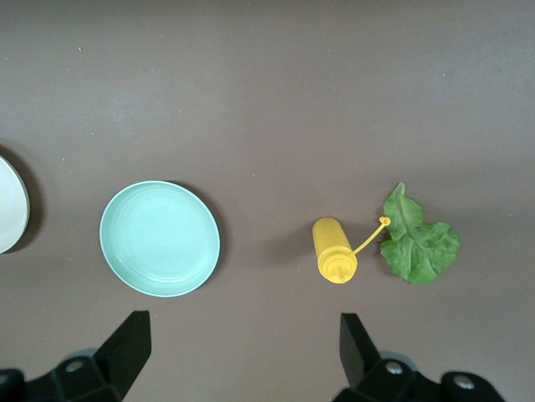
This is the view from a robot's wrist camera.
For someone opposite the camera, to bring the leaf closer to the yellow squeeze bottle at [337, 257], should I say move it to your left or right?
right
Suppose the picture is mirrored top-to-bottom. Is the yellow squeeze bottle at [337, 257] then to the right or left of the leaf?
left
Someone sharing the camera's viewpoint is told to glance toward the mint-green plate at [159, 230]. With 12 o'clock straight ahead, should they glance nearer 9 o'clock or 3 o'clock?
9 o'clock
